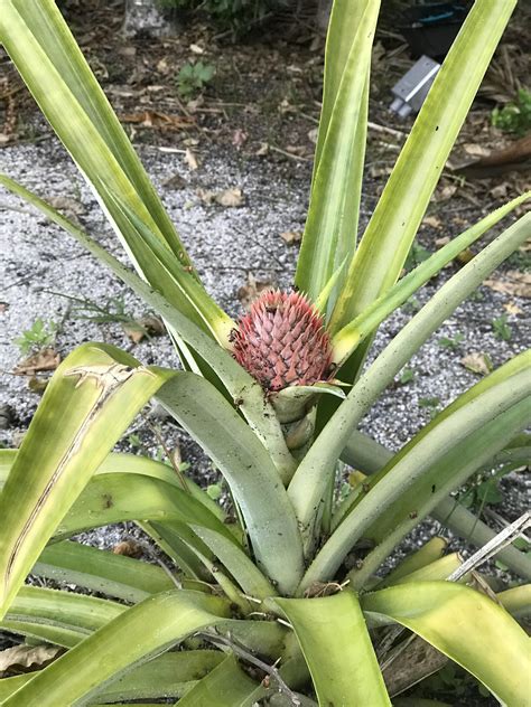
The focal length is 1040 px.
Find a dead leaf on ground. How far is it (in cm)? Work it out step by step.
Position in the image: (222, 197)
Edge pixels: (197, 195), (244, 199)
Size in the image = sqrt((244 - 197)^2 + (199 - 195)^2) = 47 px
Real size: about 7.0 cm
Depth = focal length * real size / size in the image = 1040 * 7.0 / 47 = 154.9 cm
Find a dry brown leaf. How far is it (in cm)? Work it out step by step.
Position in the image: (38, 363)
Edge pixels: (14, 371), (59, 356)
Size in the image = sqrt((59 - 14)^2 + (371 - 356)^2) = 47 px
Real size: about 5.7 cm
Depth = focal length * real size / size in the image = 1040 * 5.7 / 47 = 126.1 cm
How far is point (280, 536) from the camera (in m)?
0.770
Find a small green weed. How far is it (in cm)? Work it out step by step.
Position in the image: (37, 337)
Edge pixels: (19, 348), (57, 323)
Size in the image = sqrt((57 - 19)^2 + (348 - 323)^2) = 45 px
Real size: about 5.4 cm
Depth = focal length * real size / size in the image = 1040 * 5.4 / 45 = 124.8 cm
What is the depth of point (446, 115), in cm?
78.4
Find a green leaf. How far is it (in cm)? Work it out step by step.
Position in the image: (242, 474)
Edge pixels: (184, 374), (298, 580)
Size in the image = sqrt((298 - 184)^2 + (580 - 374)^2) = 235 px
Real size: about 16.4 cm
Depth = focal length * real size / size in the image = 1040 * 16.4 / 235 = 72.6 cm
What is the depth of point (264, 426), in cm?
75.6
